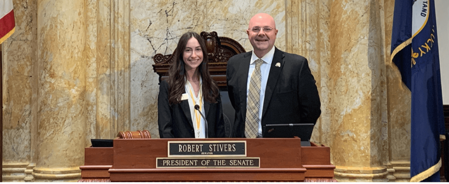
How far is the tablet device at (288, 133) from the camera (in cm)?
207.0
